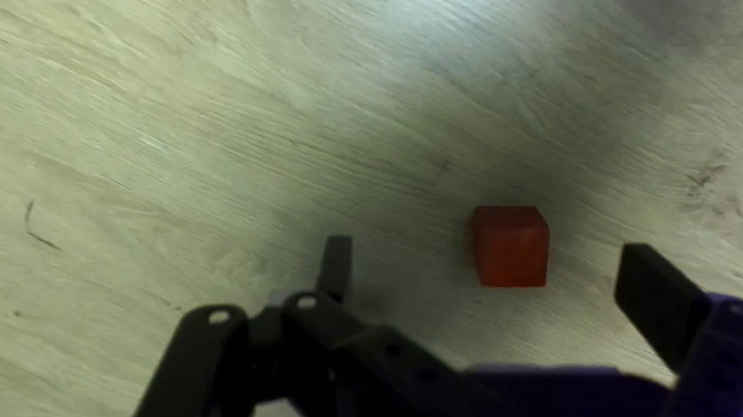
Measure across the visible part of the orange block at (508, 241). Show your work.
Actual span: about 5.3 cm
Edges: (508, 205), (508, 287)
Span in the image = 287 - 205 = 82 px
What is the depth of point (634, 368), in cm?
35.3
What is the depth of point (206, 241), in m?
0.348
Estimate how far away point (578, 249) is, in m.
0.329
